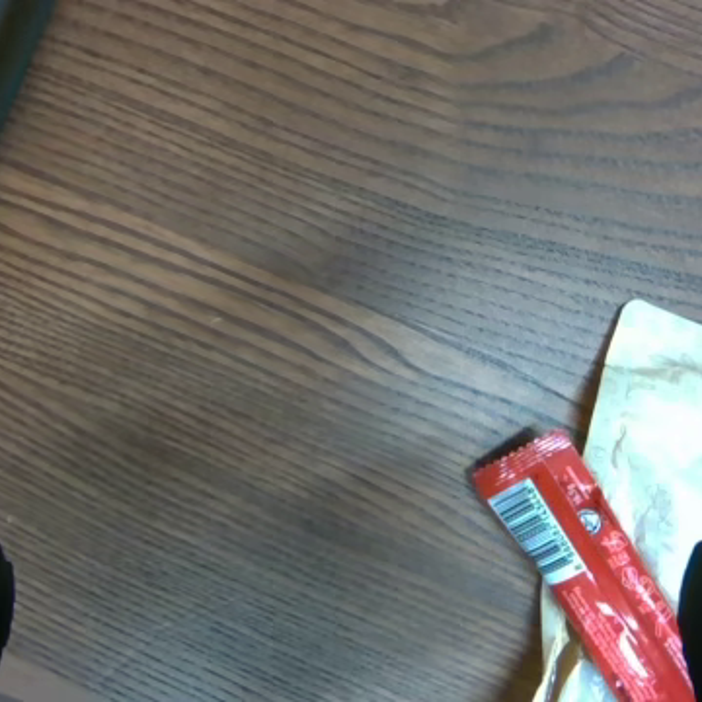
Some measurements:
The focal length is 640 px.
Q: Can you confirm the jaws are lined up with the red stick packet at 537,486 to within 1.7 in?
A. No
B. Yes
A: A
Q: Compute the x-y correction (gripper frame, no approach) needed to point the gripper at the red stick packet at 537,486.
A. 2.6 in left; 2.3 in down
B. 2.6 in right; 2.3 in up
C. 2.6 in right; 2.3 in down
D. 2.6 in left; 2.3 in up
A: C
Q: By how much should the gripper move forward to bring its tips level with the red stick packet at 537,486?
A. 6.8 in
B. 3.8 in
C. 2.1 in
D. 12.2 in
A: B
